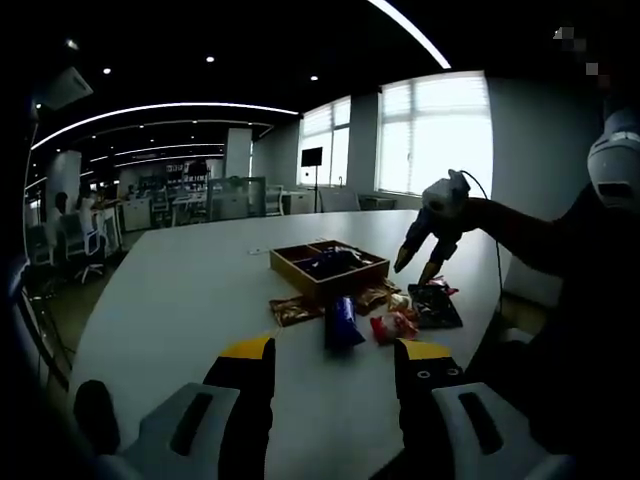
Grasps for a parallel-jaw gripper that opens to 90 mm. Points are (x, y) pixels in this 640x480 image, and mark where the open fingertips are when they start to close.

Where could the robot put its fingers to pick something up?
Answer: [[317, 328], [361, 326]]

